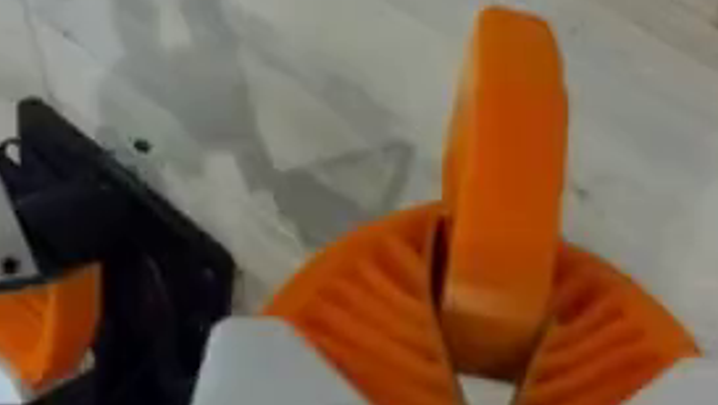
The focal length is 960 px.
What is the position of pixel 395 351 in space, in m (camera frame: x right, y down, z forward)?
(0.007, 0.026, 0.165)

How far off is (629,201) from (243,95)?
22.0 centimetres

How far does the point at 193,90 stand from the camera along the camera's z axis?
52.9 centimetres

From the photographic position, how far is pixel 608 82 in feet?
1.167

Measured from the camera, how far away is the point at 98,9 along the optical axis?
561 millimetres

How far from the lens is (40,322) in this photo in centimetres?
36.2

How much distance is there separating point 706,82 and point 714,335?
0.329 ft

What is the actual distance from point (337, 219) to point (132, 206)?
163mm

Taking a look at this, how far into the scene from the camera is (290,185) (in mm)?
502

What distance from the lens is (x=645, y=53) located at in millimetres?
341

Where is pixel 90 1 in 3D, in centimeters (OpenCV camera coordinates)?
(-15.0, -11.4, 56.4)

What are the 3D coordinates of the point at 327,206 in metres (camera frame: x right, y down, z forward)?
(-0.015, 0.002, 0.489)

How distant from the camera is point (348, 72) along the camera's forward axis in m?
0.446

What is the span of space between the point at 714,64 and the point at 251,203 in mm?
279

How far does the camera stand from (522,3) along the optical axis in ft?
1.212

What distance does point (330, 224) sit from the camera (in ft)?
1.614
